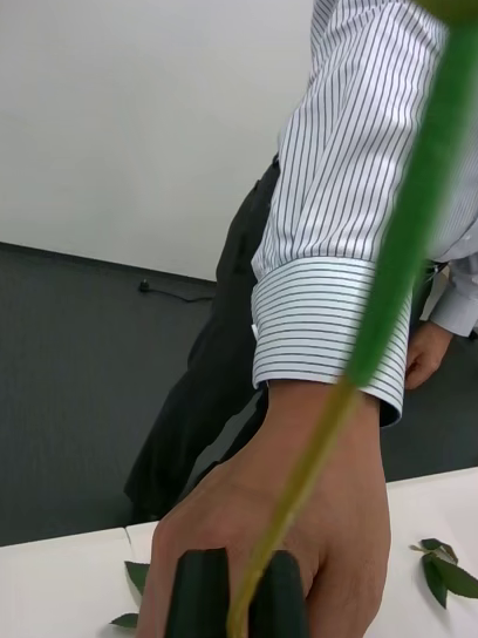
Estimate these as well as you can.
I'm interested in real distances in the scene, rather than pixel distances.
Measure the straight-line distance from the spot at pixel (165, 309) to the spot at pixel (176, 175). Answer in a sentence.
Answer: A string stretched from the spot at pixel (165, 309) to the spot at pixel (176, 175) would measure 1.8 feet.
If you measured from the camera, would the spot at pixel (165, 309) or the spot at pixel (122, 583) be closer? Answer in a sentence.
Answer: Of the two, the spot at pixel (165, 309) and the spot at pixel (122, 583), the one nearest the camera is the spot at pixel (122, 583).
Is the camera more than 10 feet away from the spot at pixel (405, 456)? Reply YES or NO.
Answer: NO.
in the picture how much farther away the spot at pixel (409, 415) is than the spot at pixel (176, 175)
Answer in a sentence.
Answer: Seen from the camera, the spot at pixel (409, 415) lies further off than the spot at pixel (176, 175) by about 1.2 feet.
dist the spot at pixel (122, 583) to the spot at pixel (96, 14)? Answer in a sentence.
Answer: The distance from the spot at pixel (122, 583) to the spot at pixel (96, 14) is 5.2 feet.
